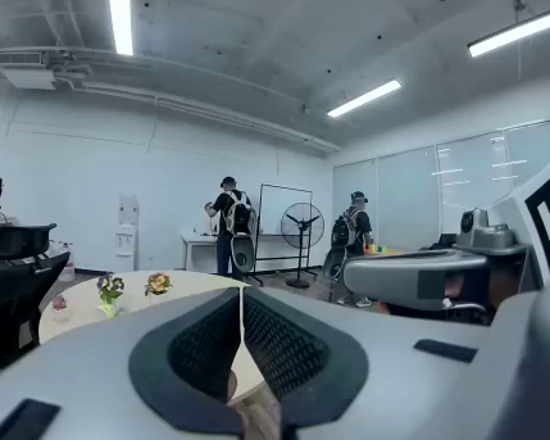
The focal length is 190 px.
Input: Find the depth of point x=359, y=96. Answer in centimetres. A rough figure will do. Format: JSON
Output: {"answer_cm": 234}
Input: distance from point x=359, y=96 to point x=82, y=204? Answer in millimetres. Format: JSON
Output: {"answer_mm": 4270}
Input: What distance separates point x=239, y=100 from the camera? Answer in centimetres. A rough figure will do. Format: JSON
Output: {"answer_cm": 306}
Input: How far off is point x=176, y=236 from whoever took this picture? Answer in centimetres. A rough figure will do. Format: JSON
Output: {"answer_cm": 280}
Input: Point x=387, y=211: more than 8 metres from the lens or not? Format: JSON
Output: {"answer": false}
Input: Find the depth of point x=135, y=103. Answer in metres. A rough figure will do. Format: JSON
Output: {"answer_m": 2.30}
